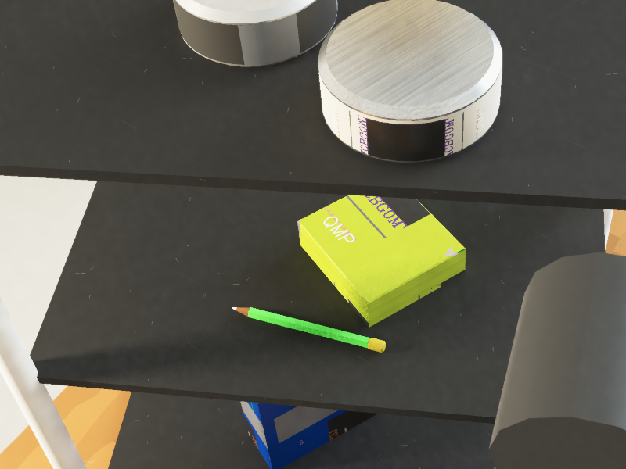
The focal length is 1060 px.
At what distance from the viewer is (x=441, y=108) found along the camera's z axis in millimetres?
462

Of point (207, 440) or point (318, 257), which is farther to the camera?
point (207, 440)

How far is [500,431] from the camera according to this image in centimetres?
38.5

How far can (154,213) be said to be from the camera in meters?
0.74

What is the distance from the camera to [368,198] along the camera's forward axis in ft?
2.30

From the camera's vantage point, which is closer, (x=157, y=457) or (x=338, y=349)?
(x=338, y=349)

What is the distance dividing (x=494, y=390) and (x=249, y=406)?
0.22 metres

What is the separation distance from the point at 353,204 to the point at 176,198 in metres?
0.13

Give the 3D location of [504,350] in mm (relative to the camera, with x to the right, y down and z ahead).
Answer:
(116, 71, 644)

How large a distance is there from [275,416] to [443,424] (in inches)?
5.81

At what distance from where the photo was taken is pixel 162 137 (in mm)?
513

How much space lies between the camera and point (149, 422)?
85.4 cm

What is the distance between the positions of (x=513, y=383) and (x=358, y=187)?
129 millimetres

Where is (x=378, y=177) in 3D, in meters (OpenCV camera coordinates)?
(0.030, -0.026, 0.484)

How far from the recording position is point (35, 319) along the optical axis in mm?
2006

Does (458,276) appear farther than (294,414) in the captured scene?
No

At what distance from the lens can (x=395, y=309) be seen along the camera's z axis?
666mm
